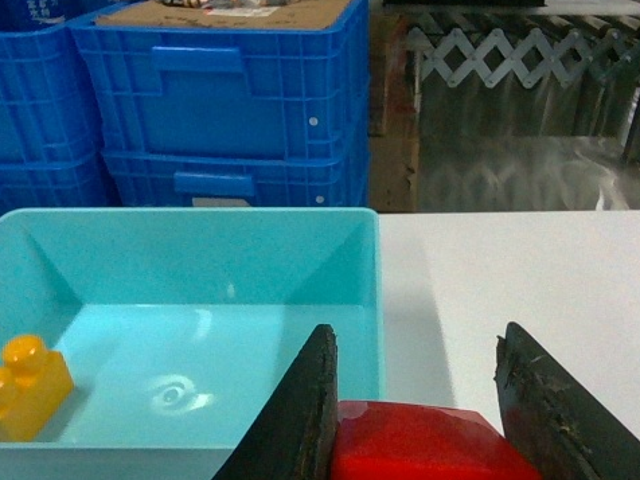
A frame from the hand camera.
> How far back from the lens is the red block at 433,472?
The camera sees the red block at 433,472 at a depth of 75 mm.
> Estimate depth: pixel 280,312.
The camera is separated from pixel 280,312 by 493 mm.
> Depth of pixel 530,443 from the viewer?
Pixel 530,443 has a depth from the camera of 79 mm.
> How much more remote from the camera is pixel 24,393 than pixel 343,433?
Subtracting the depth of pixel 343,433 from that of pixel 24,393 gives 294 mm.
> Would you say pixel 327,162 sits under 1100 mm away from the camera? Yes or no?
Yes
